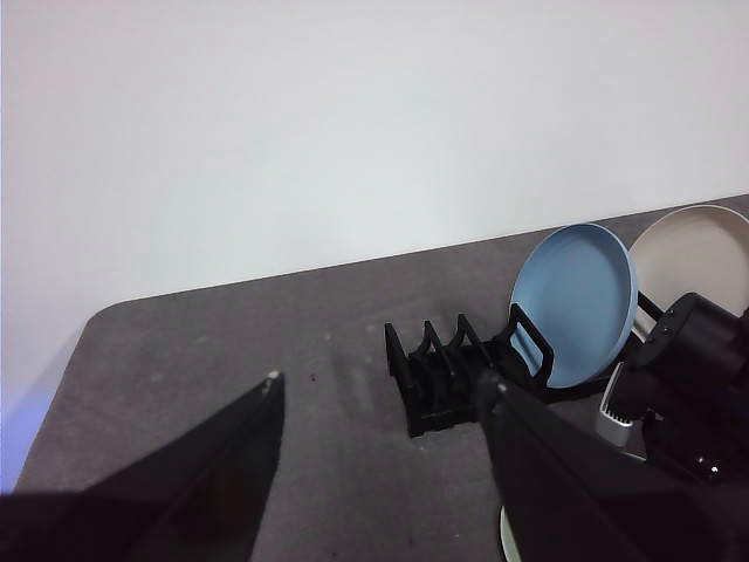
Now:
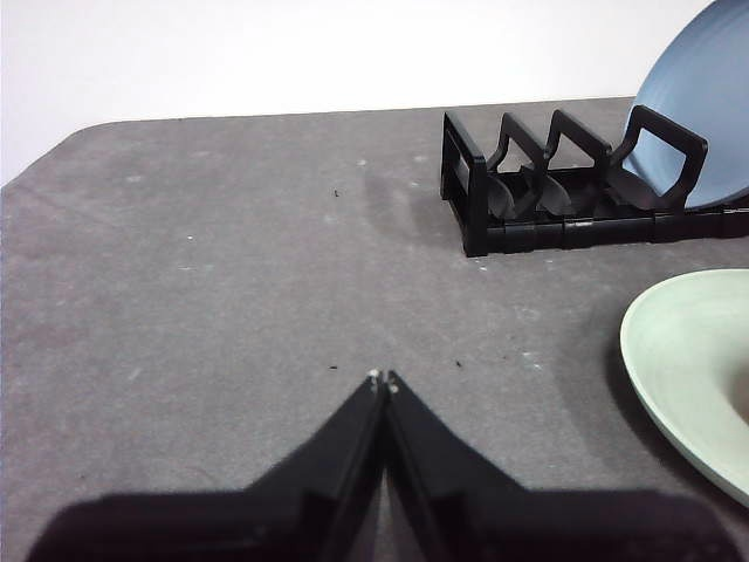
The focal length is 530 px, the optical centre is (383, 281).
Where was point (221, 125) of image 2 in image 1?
[209, 299]
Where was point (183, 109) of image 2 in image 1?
[174, 285]
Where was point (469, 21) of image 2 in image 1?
[395, 198]
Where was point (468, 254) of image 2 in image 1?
[411, 435]
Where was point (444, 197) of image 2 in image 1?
[391, 374]
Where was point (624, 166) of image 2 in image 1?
[511, 341]
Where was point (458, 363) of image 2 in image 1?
[410, 541]
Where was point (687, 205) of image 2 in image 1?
[548, 385]
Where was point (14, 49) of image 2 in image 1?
[30, 261]
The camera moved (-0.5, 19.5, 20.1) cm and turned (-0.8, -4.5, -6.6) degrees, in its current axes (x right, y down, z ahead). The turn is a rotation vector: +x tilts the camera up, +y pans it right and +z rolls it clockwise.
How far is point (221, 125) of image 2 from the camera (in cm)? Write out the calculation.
Same point in image 1: (209, 299)
Lens distortion: small
Corrected for the turn = (209, 299) rotated by (0.8, 4.5, 6.6) degrees = (254, 274)
Shift in y = 274 − 125 = 149 px
Pixels from centre = 274 − 281 = -7 px
Depth = (focal length × move down − pixels from centre × move ahead) ÷ shift = (530 × 19.5 − (-7) × 20.1) ÷ 149 = (10335 − (-140.7)) ÷ 149 = 10475.7 ÷ 149 = 70.3 cm
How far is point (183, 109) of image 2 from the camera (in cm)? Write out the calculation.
Same point in image 1: (174, 285)
Lens distortion: small
Corrected for the turn = (174, 285) rotated by (0.8, 4.5, 6.6) degrees = (222, 257)
Shift in y = 257 − 109 = 148 px
Pixels from centre = 257 − 281 = -24 px
Depth = (focal length × move down − pixels from centre × move ahead) ÷ shift = (530 × 19.5 − (-24) × 20.1) ÷ 148 = (10335 − (-482.4)) ÷ 148 = 10817.4 ÷ 148 = 73.1 cm
